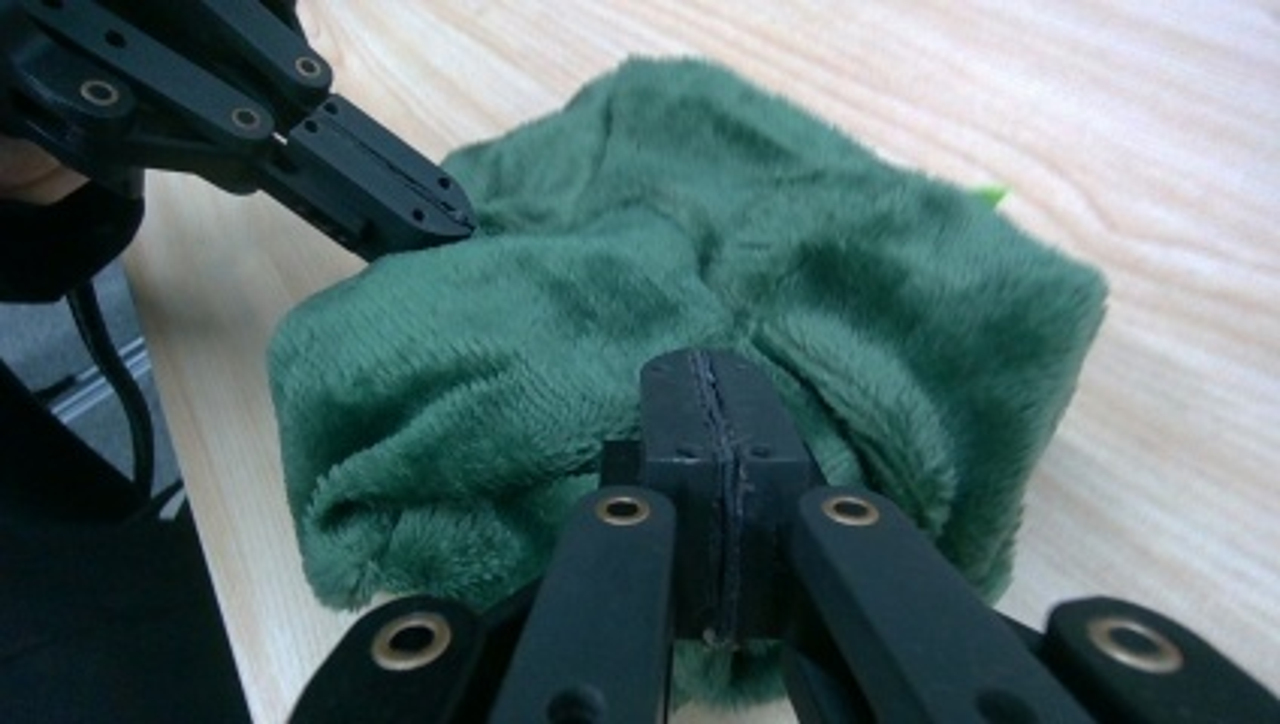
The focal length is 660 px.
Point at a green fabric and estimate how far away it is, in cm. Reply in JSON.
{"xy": [695, 224], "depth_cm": 13.7}
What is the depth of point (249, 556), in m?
0.181
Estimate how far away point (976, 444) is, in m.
0.109
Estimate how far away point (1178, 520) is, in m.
0.136
